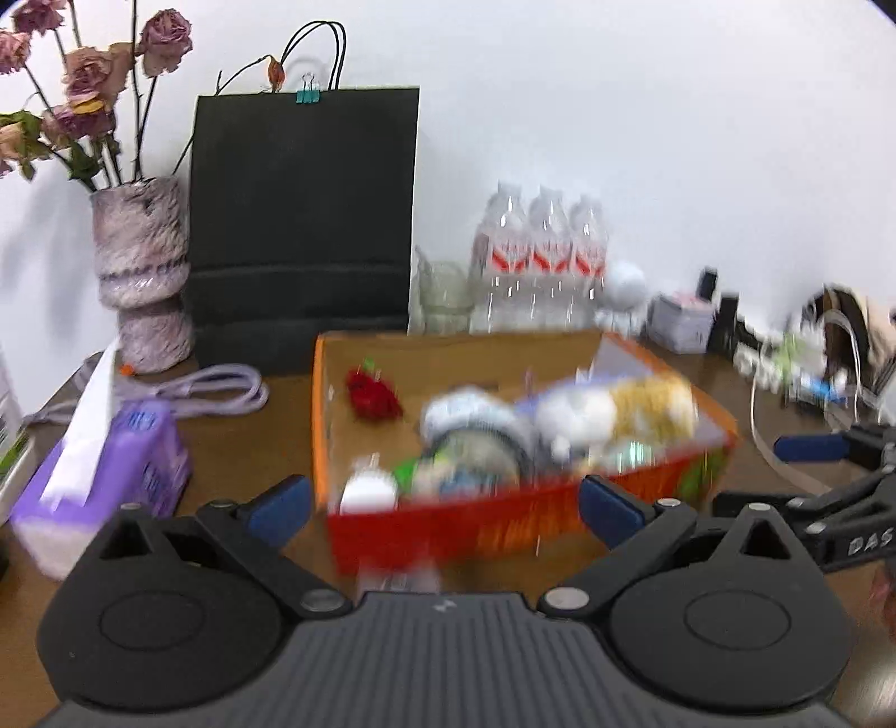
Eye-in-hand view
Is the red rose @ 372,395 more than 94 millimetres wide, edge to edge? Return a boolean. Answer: false
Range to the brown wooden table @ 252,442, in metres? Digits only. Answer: 0.352
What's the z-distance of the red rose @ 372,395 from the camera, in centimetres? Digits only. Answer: 36.8
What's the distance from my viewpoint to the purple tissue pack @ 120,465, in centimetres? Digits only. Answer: 20.1
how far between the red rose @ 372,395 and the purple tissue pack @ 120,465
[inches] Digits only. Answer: 8.7
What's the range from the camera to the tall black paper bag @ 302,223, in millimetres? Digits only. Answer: 408
